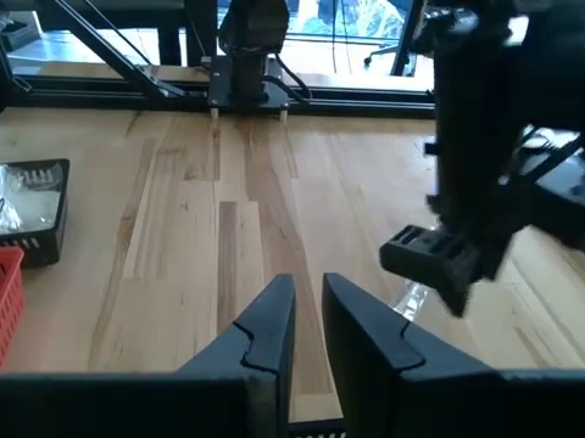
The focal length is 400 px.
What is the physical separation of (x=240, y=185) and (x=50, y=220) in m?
0.208

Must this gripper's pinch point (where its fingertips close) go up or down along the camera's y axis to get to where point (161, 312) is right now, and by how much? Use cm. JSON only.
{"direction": "down", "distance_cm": 6.1}

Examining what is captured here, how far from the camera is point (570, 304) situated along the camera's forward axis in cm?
39.3

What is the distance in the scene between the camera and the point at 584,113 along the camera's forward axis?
19.7cm

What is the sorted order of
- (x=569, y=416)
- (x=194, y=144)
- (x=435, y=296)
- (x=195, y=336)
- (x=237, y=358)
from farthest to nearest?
(x=194, y=144), (x=435, y=296), (x=195, y=336), (x=237, y=358), (x=569, y=416)

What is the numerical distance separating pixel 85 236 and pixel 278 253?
7.59 inches

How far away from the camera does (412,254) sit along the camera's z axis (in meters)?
0.259

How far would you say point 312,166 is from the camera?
52.4cm

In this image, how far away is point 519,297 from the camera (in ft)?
1.285

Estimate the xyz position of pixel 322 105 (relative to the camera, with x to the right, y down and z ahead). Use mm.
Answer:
(47, -181, 628)

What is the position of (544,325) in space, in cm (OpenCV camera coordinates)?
(23.1, 9.8, 37.0)

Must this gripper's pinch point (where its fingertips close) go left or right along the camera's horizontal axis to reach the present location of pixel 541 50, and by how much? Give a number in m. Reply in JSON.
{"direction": "right", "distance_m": 0.123}

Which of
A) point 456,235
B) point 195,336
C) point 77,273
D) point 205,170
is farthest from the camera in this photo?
point 205,170

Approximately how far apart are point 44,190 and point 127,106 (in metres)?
0.258

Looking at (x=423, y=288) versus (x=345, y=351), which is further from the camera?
(x=423, y=288)

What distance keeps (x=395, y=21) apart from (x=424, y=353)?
137.84 inches

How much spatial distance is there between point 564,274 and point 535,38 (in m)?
0.308

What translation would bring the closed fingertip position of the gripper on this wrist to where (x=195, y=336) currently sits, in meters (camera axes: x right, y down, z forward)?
(-0.085, 0.077, 0.207)

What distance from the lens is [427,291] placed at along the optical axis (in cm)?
38.4

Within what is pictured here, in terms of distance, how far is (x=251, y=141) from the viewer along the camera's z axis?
55.1 centimetres

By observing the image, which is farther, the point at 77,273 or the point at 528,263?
the point at 528,263

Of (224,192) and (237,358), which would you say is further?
(224,192)

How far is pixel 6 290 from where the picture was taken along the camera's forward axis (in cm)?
26.2

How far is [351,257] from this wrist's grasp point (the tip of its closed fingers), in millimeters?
302

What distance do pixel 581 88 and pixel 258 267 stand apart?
0.276 m

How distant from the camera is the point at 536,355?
34.4 centimetres

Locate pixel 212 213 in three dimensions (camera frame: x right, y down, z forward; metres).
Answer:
(-0.088, -0.006, 0.431)
